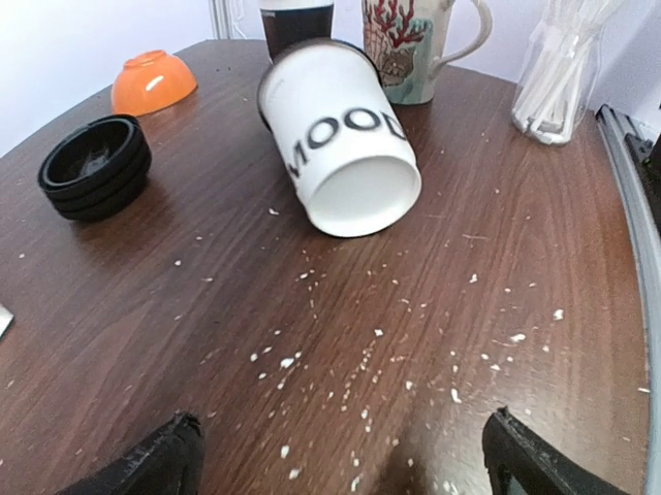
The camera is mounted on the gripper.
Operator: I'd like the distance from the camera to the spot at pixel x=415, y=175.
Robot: 17.3cm.
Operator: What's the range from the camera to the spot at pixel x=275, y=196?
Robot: 22.6cm.
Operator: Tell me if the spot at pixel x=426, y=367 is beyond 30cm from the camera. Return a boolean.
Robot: False
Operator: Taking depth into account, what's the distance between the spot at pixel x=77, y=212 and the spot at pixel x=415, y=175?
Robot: 22.5cm.
